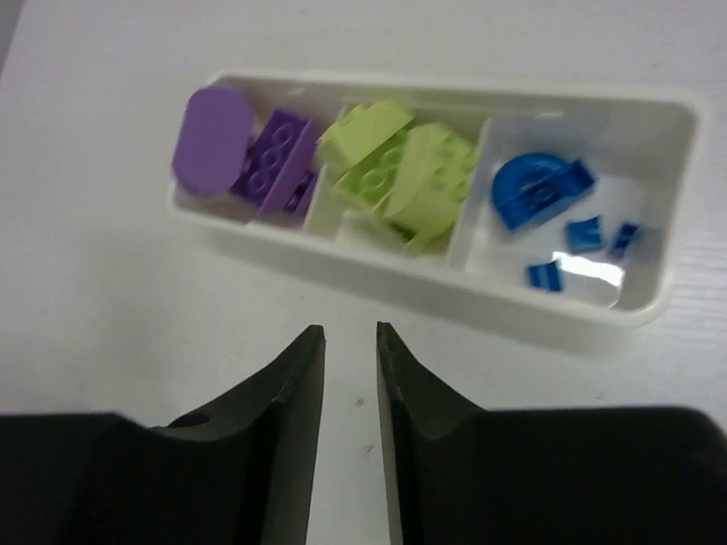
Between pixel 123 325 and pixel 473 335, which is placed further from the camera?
pixel 123 325

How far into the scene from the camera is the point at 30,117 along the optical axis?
474mm

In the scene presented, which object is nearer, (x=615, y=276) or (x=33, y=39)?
(x=615, y=276)

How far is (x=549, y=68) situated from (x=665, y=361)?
174 mm

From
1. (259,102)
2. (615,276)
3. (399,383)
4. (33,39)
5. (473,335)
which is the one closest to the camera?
(399,383)

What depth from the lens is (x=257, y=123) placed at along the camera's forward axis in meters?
0.32

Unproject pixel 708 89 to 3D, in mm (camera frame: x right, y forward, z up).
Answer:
(175, 227, 95)

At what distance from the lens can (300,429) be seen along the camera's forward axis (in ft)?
0.35

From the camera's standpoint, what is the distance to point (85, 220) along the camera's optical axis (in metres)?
0.40

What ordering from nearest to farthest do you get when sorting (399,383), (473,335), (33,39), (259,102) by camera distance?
(399,383)
(473,335)
(259,102)
(33,39)

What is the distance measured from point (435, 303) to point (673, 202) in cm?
12.7

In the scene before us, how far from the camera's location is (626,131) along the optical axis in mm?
201

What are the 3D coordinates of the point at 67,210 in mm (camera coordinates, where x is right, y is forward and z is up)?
(-280, 417, 61)

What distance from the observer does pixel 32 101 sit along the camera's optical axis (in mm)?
478

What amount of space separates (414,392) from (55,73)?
0.56 m

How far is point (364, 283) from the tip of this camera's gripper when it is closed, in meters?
0.13

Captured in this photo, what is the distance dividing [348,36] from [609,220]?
0.22 m

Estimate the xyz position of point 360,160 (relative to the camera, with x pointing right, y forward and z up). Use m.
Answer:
(-0.003, 0.233, 0.060)

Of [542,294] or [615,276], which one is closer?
[542,294]

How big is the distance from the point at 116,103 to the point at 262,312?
27.2cm

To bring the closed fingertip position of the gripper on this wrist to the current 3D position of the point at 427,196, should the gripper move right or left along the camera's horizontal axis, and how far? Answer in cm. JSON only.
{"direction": "right", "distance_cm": 3.4}

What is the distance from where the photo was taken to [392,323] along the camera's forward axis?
0.27 metres

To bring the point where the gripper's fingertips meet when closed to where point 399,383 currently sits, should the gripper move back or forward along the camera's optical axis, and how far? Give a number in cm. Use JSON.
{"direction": "back", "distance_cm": 5.6}

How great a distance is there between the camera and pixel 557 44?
262 millimetres

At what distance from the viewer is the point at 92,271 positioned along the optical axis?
0.39 meters

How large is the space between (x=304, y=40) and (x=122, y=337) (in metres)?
0.27

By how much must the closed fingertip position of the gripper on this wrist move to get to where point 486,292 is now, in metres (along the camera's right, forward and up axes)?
(0.056, 0.041, 0.012)
